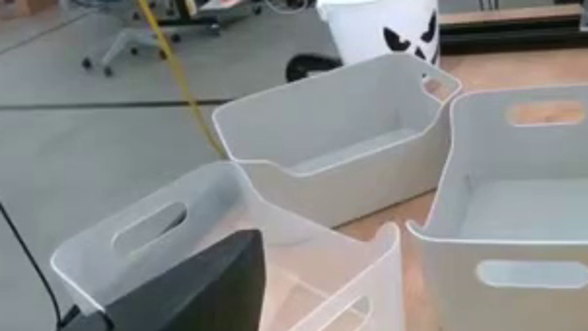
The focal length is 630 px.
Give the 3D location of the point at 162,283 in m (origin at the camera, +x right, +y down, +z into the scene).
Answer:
(-0.017, 0.015, 0.087)

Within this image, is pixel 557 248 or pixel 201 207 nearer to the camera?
pixel 557 248

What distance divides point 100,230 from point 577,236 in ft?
1.060

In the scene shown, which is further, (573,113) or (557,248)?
(573,113)

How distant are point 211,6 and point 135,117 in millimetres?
1448

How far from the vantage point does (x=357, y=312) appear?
38.4 centimetres

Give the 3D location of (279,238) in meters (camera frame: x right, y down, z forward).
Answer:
(-0.009, 0.051, 0.454)

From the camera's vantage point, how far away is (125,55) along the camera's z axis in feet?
14.566

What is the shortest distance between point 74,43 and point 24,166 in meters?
2.230

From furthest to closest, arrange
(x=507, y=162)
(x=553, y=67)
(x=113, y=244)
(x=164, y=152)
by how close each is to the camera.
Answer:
(x=164, y=152)
(x=553, y=67)
(x=507, y=162)
(x=113, y=244)

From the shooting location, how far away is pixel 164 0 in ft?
15.303

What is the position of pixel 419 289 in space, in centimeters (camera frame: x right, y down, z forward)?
(8.4, 8.2, 41.6)

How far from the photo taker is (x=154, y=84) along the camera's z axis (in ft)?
12.214

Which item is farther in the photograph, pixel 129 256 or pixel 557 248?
pixel 129 256

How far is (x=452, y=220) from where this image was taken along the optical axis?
0.440 meters

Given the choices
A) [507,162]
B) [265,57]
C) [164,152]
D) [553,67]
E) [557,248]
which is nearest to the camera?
[557,248]

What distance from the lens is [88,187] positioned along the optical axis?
272.6 centimetres

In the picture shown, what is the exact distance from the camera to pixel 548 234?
42.6 cm

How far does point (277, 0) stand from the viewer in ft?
15.542

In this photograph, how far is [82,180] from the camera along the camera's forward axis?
2803 mm

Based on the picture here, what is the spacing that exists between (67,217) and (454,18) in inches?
80.03

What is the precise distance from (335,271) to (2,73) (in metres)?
4.920

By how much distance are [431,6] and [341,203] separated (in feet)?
0.860
